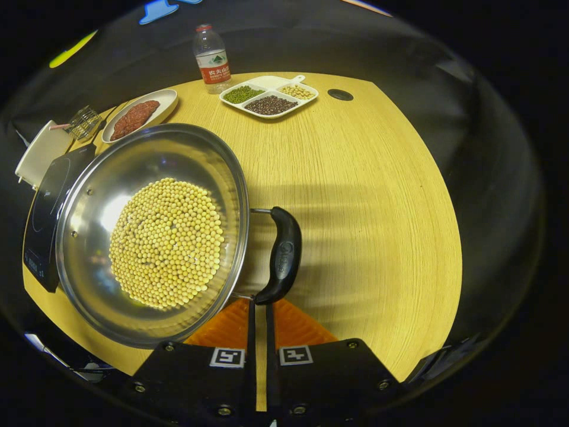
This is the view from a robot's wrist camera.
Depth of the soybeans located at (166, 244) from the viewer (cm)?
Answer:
18.3 centimeters
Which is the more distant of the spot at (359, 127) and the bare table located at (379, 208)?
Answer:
the spot at (359, 127)
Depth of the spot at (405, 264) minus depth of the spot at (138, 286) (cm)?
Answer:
3.6 centimeters
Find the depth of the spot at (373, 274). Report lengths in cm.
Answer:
19.0 centimeters
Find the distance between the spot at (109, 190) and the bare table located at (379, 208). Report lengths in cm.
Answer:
37.2 centimeters
